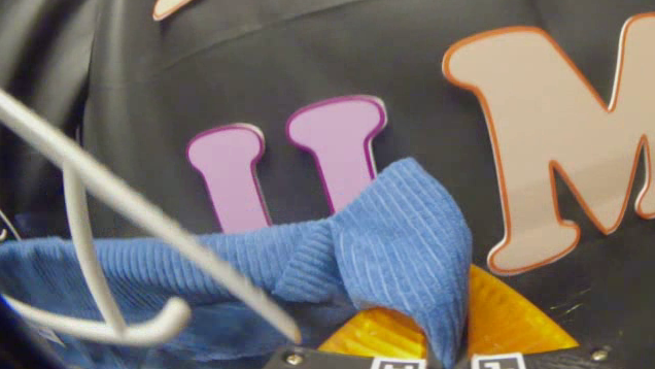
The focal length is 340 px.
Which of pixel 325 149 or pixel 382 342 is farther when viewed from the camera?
pixel 325 149

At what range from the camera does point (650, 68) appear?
227 mm

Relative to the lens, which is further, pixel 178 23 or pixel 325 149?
pixel 178 23

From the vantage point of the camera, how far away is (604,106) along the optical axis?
0.257 meters

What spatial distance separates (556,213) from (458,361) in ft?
0.999

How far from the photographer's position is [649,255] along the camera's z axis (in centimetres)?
26.8

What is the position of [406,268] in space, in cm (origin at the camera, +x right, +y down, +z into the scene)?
(2.6, 3.5, 11.3)

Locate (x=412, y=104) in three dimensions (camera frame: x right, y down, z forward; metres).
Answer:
(0.089, -0.096, 0.332)

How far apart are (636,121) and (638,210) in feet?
0.430

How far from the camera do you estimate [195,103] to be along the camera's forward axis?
1.463ft

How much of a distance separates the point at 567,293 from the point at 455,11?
420 mm

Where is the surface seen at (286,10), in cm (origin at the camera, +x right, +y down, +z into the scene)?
(-7.2, -24.8, 38.0)

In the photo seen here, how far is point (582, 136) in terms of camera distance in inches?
10.67

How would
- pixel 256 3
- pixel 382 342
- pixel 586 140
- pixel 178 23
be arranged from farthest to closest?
1. pixel 178 23
2. pixel 256 3
3. pixel 586 140
4. pixel 382 342

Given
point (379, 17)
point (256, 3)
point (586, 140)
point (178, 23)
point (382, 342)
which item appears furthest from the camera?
point (178, 23)

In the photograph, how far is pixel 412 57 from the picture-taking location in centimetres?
32.6

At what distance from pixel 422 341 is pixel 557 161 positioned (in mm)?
300

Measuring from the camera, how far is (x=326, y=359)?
0.270 ft

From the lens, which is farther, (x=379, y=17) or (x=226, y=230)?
(x=226, y=230)

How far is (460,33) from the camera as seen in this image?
0.999 ft

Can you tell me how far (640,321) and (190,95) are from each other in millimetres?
751

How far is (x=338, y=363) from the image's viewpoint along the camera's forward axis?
80 mm

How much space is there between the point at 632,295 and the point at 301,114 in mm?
514
